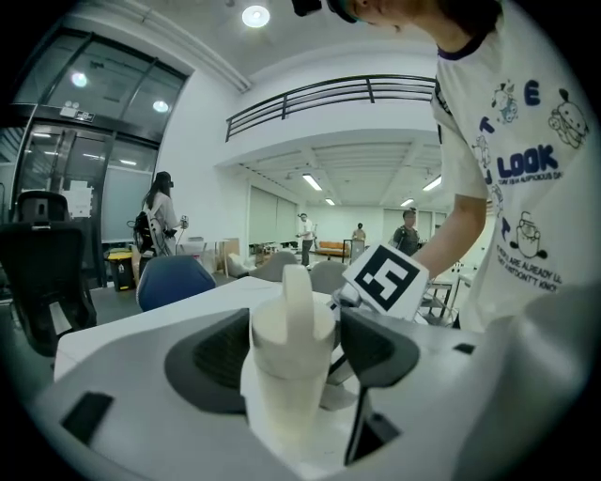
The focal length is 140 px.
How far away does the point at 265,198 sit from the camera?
14.446ft

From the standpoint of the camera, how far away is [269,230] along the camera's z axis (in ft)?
15.609

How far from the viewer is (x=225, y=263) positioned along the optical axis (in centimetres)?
266.9

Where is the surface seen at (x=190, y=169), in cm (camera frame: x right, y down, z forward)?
(-208.5, -136.7, 215.6)

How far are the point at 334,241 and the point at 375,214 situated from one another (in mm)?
1879

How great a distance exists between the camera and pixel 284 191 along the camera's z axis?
5173mm

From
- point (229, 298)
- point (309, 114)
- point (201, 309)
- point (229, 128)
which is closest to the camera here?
point (201, 309)

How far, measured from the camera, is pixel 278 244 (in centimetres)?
508.7

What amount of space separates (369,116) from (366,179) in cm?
242.5

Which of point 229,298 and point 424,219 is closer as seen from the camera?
point 229,298

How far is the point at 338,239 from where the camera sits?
17.641 ft

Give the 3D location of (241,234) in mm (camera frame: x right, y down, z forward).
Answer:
(-1490, -157, 3563)

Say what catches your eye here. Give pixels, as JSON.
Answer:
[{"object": "cream plastic drink container", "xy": [285, 371]}]

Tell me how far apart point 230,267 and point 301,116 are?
10.274 ft

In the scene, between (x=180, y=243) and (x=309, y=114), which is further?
(x=180, y=243)

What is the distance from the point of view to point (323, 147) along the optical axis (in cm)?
239.0

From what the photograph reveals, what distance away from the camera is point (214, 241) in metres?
2.539

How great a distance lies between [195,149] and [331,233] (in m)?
4.991
